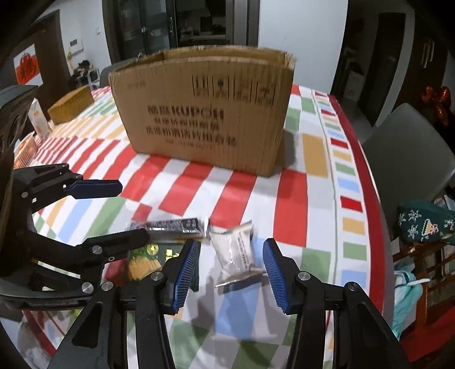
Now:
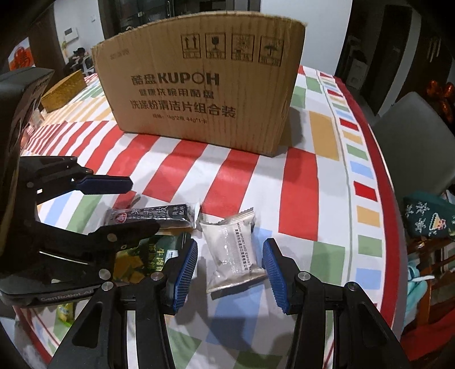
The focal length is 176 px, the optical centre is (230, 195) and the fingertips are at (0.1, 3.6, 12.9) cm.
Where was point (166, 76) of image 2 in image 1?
[178, 109]
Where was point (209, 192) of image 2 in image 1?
[215, 207]
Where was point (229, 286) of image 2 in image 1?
[233, 281]
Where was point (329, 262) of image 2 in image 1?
[316, 266]
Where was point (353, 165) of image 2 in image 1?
[340, 182]
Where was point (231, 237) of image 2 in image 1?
[234, 243]
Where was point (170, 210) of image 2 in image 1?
[184, 223]
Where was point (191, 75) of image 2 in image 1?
[200, 110]
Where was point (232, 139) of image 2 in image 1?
[234, 163]
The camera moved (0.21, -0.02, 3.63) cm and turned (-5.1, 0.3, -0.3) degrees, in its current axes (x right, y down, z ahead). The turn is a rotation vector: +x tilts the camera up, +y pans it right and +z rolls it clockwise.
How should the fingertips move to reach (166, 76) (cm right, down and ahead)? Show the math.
Match in image 1: (178, 109)
Lens distortion: too large to triangulate
Depth ≈ 13.1 cm
Right of the camera ≈ -6.1 cm
Down from the camera ≈ -11.3 cm
Offset = (right, down, depth) − fingertips = (-6.1, -11.3, 13.1) − (0.1, 3.6, 12.9) = (-6.2, -14.9, 0.2) cm
Is that point where the fingertips would close? no
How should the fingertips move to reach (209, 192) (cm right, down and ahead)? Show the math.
Match in image 1: (215, 207)
Lens distortion: small
Without the rotation = (215, 207) rotated by (5.1, -0.3, 0.3) degrees = (214, 191)
Disparity in x = 214 − 209 = 5 px, too small to triangulate
Depth ≈ 17.3 cm
Right of the camera = (x − centre x) × depth / focal length = (209 − 230) × 17.3 / 176 = -2.1 cm
Down from the camera = (y − centre y) × depth / focal length = (192 − 195) × 17.3 / 176 = -0.3 cm
Offset = (right, down, depth) − fingertips = (-2.1, -0.3, 17.3) − (0.1, 3.6, 12.9) = (-2.2, -3.9, 4.4) cm
Is that point where the fingertips would close? no
